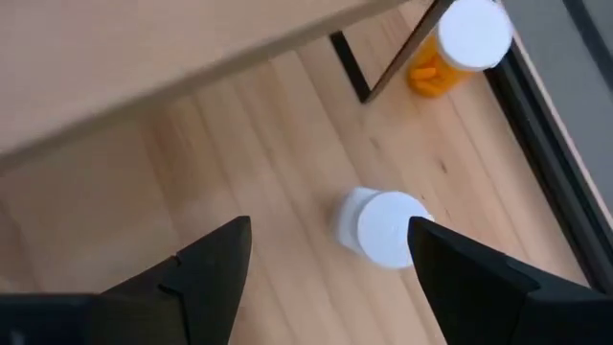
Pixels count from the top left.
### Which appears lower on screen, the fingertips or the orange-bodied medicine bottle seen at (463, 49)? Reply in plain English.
In the picture, the fingertips appear lower than the orange-bodied medicine bottle seen at (463, 49).

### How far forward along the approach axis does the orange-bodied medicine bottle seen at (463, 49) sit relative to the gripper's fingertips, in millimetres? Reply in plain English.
To be level with the orange-bodied medicine bottle seen at (463, 49), the gripper must still advance 107 millimetres.

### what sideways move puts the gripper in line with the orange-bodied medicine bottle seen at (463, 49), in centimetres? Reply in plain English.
The off-center distance of the orange-bodied medicine bottle seen at (463, 49) from the gripper centerline is 8.7 centimetres right.

